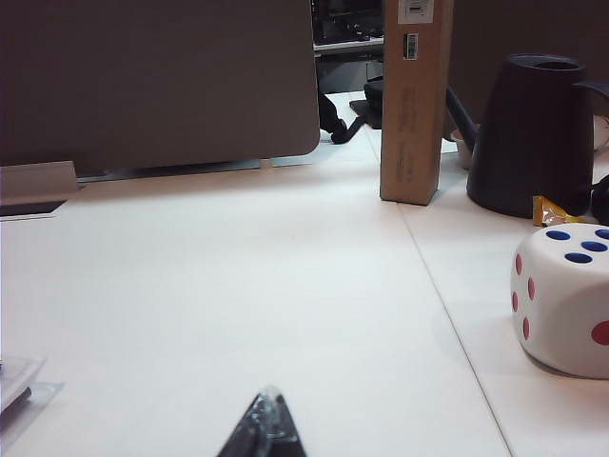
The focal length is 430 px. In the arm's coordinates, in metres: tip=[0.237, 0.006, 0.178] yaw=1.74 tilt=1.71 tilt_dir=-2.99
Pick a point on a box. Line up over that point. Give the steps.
Box: at (18, 386)
Spot straight below the gripper: below the picture
Error right in the picture ≈ -0.215 m
Error up in the picture ≈ 0.161 m
Picture right, in the arm's axes = (cos(yaw), sin(yaw)) = (cos(1.74), sin(1.74)) = (-0.168, 0.986)
Picture up, in the arm's axes = (-sin(yaw), cos(yaw)) = (-0.986, -0.168)
Move = error right × picture right + error up × picture up = -0.215 × (-0.168, 0.986) + 0.161 × (-0.986, -0.168) = (-0.123, -0.239) m
Target = tip + move = (0.237, 0.006) + (-0.123, -0.239) = (0.114, -0.233) m
Length of the move = √((-0.123)² + (-0.239)²) = 0.269 m
Lined up before the move (within 0.02 m)? 0.269 ≥ 0.02, so no
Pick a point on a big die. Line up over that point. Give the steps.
Big die: at (566, 294)
Spot straight below the gripper: below the picture
Error right in the picture ≈ 0.160 m
Error up in the picture ≈ 0.164 m
Picture right, in the arm's axes = (cos(yaw), sin(yaw)) = (cos(1.74), sin(1.74)) = (-0.168, 0.986)
Picture up, in the arm's axes = (-sin(yaw), cos(yaw)) = (-0.986, -0.168)
Move = error right × picture right + error up × picture up = 0.160 × (-0.168, 0.986) + 0.164 × (-0.986, -0.168) = (-0.189, 0.130) m
Target = tip + move = (0.237, 0.006) + (-0.189, 0.130) = (0.048, 0.136) m
Length of the move = √((-0.189)² + 0.130²) = 0.229 m
Lined up before the move (within 0.02 m)? 0.229 ≥ 0.02, so no
